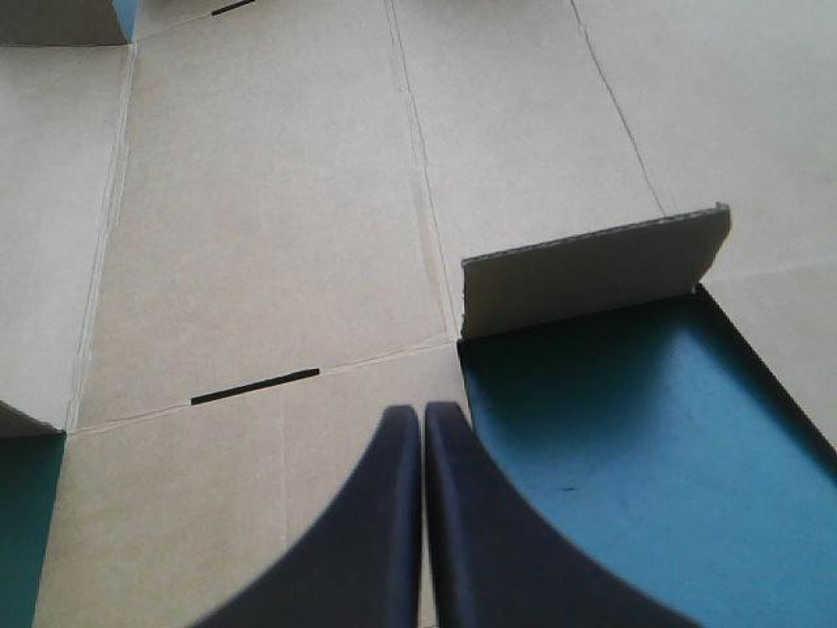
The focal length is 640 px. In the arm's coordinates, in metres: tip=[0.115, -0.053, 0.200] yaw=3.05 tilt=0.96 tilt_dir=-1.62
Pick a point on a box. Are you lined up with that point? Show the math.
Box: pixel (262, 234)
Spot straight below the gripper: (448, 582)
Error right in the image ≈ -0.087 m
Error up in the image ≈ 0.168 m
Image right, in the arm's axes = (cos(yaw), sin(yaw)) = (cos(3.05), sin(3.05)) = (-0.996, 0.091)
Image up, in the arm's axes = (-sin(yaw), cos(yaw)) = (-0.091, -0.996)
Move = error right × image right + error up × image up = -0.087 × (-0.996, 0.091) + 0.168 × (-0.091, -0.996) = (0.071, -0.175) m
Target = tip + move = (0.115, -0.053) + (0.071, -0.175) = (0.186, -0.228) m
Distance to move = √(0.071² + (-0.175)²) = 0.189 m
Lined up (within 0.02 m)? 0.189 ≥ 0.02, so no
